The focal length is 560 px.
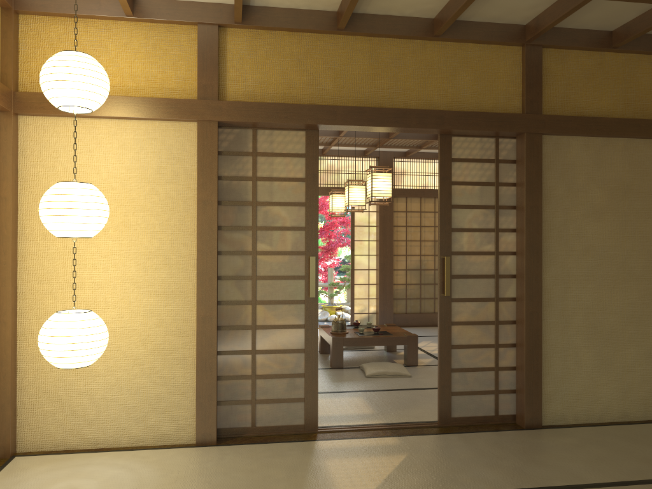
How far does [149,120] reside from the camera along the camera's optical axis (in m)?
3.87

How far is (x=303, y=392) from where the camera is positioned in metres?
4.17

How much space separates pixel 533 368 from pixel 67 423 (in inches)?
132

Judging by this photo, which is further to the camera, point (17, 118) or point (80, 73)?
point (17, 118)

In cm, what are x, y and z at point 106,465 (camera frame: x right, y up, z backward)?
(-135, -137, -348)

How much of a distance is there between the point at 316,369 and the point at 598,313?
7.36 feet

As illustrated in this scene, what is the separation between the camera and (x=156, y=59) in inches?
153

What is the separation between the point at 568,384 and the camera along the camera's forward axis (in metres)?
4.36

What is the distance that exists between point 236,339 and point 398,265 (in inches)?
233

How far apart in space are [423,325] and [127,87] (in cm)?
703

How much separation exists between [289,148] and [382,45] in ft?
3.34

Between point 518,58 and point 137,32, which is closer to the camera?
point 137,32

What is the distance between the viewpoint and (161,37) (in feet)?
12.8

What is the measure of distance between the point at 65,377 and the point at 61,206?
1397 mm

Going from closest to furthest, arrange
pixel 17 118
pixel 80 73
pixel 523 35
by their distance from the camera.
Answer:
pixel 80 73
pixel 17 118
pixel 523 35

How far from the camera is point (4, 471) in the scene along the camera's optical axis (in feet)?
11.1

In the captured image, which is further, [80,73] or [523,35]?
[523,35]

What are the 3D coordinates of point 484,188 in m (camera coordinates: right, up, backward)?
(1.23, 0.44, -4.40)

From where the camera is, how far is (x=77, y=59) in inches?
119

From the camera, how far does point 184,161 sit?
391 cm

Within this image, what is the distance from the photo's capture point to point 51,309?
377 centimetres

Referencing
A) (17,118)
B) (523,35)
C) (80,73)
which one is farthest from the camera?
(523,35)

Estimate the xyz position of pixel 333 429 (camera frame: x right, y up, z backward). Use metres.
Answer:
(0.06, -1.38, -4.21)
